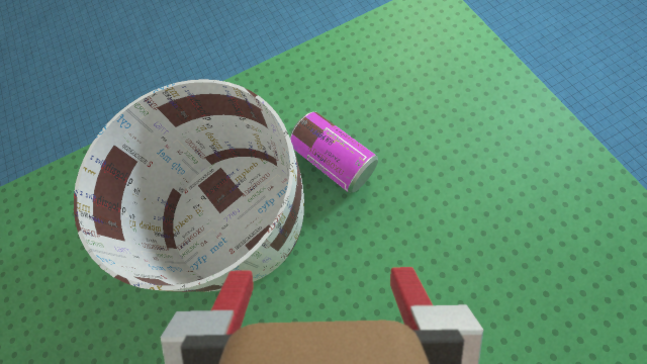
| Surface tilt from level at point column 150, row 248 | 84° |
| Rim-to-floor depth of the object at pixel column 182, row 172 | 6.7 inches |
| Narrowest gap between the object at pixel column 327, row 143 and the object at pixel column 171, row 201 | 0.9 inches |
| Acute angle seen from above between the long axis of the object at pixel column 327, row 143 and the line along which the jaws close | 43° |
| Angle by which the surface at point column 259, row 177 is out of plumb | 90° |
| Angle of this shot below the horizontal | 69° |
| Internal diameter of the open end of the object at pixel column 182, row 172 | 8.8 inches |
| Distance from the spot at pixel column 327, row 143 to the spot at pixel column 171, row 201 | 9.9 inches |
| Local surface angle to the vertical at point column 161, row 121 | 2° |
